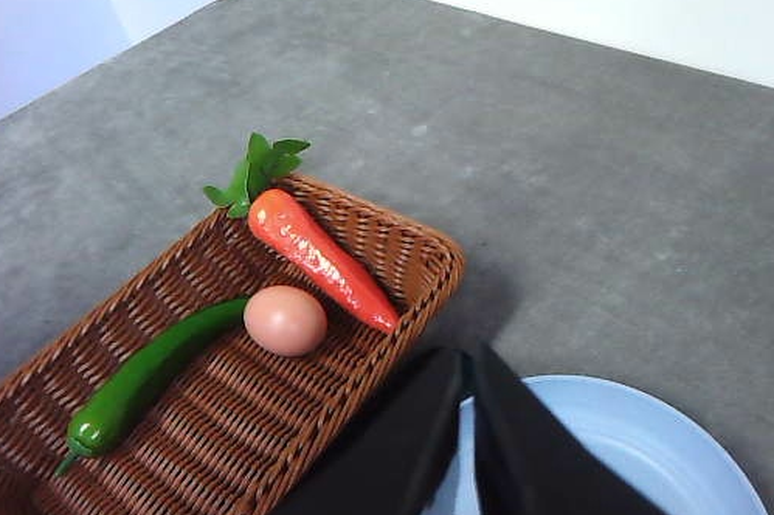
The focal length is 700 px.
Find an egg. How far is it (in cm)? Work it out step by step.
Pixel: (284, 317)
Endpoints: (245, 321), (326, 321)
Span in pixels = 326 - 245 = 81 px
Real span ~ 5.1 cm
Depth = focal length * real span / span in pixels = 700 * 5.1 / 81 = 44.1 cm
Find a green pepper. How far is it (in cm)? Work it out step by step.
Pixel: (115, 408)
Endpoints: (126, 360), (159, 395)
Span in pixels = sqrt((159 - 126)**2 + (395 - 360)**2) = 48 px
Real span ~ 3.0 cm
Depth = focal length * real span / span in pixels = 700 * 3.0 / 48 = 43.8 cm
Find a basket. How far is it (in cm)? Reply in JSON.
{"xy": [236, 432], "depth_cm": 42.7}
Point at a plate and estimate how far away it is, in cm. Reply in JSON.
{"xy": [663, 455], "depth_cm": 37.6}
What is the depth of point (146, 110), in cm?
75.2
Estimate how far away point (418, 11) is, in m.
0.84
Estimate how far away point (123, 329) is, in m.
0.45
